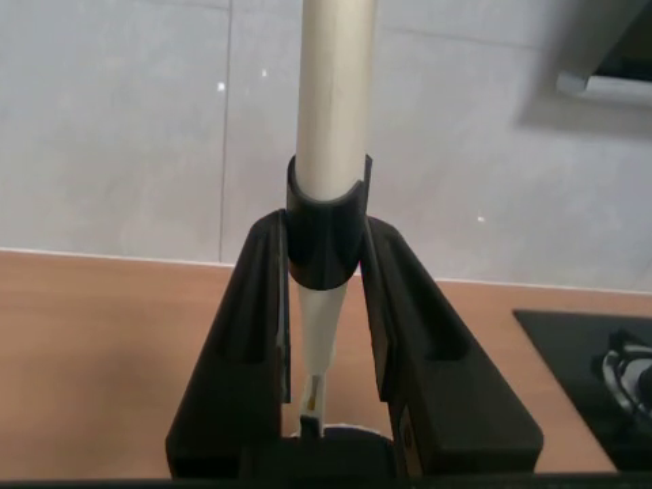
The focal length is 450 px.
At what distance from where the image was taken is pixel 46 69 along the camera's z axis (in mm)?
566

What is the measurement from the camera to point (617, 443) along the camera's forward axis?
608mm

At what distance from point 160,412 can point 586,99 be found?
73.5 cm

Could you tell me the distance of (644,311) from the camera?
915 millimetres

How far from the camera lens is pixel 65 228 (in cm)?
71.1

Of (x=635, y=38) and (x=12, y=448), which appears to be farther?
(x=635, y=38)

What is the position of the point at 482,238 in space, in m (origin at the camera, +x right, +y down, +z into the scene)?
(0.285, -0.011, 0.830)

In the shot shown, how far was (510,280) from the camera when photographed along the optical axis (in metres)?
0.899

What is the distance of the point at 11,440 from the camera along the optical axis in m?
0.419

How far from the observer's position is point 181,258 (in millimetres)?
745

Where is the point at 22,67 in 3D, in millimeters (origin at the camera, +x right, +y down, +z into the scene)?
(-412, -241, 560)

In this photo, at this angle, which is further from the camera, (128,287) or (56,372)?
(128,287)

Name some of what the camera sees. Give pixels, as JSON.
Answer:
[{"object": "pale rounded handle", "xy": [333, 94]}]

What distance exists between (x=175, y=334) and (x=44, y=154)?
0.347 metres

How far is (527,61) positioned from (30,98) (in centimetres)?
70.3

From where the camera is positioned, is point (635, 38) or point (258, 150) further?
point (258, 150)

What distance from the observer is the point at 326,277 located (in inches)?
4.82

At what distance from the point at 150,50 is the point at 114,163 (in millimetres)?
184
